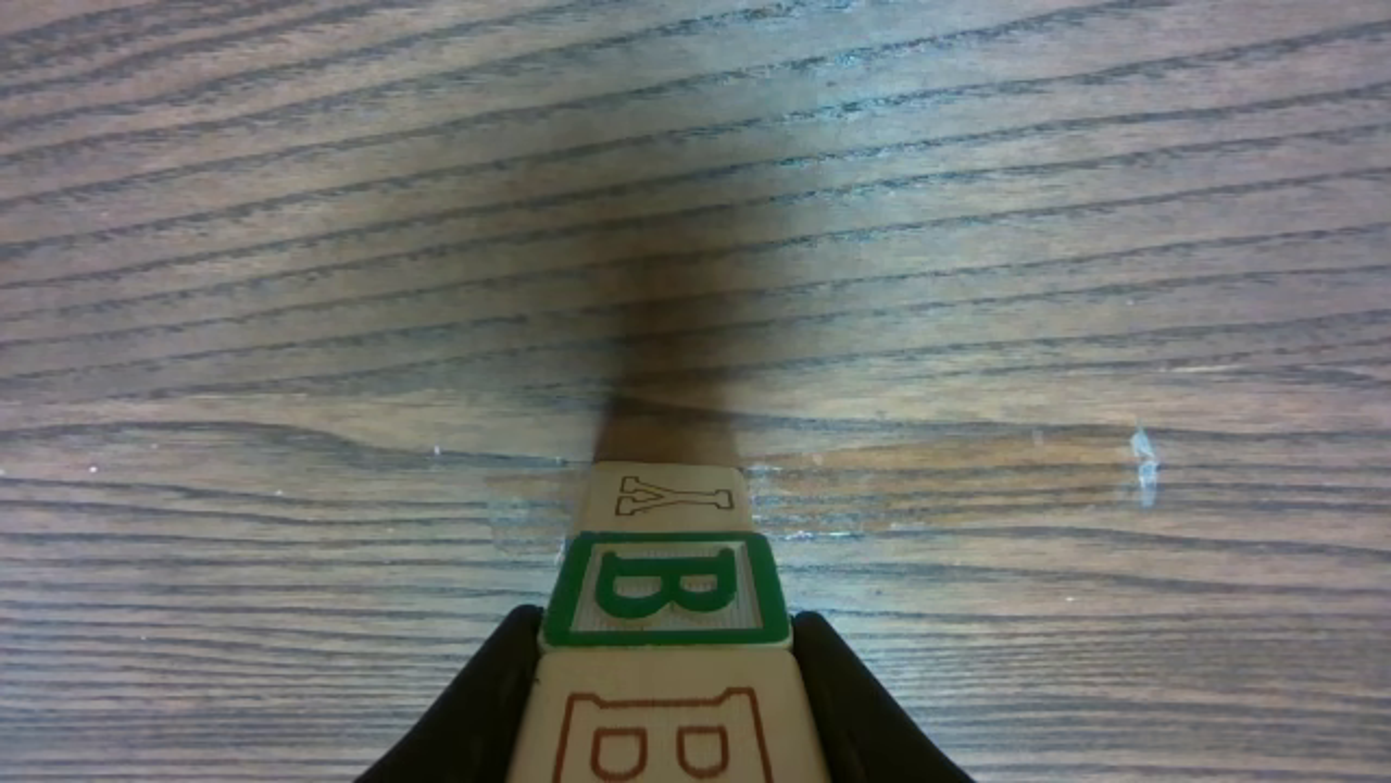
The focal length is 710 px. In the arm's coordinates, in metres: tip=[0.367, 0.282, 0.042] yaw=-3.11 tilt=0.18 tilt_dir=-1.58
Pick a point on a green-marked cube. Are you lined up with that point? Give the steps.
Green-marked cube: at (655, 588)
Going straight down, the gripper lands at: (688, 504)
Offset right in the image ≈ -0.004 m
Offset up in the image ≈ 0.010 m (as if seen from straight overhead; perspective puts the point's pixel below the landing spot)
Image right, in the arm's axes = (cos(yaw), sin(yaw)) = (cos(-3.11), sin(-3.11)) = (-1.000, -0.032)
Image up, in the arm's axes = (-sin(yaw), cos(yaw)) = (0.032, -1.000)
Move = offset right × image right + offset up × image up = -0.004 × (-1.000, -0.032) + 0.010 × (0.032, -1.000) = (0.004, -0.010) m
Goal = tip + move = (0.367, 0.282) + (0.004, -0.010) = (0.371, 0.272) m
Length of the move = √(0.004² + (-0.010)²) = 0.011 m
Lined up (within 0.02 m)? 0.011 < 0.02, so yes
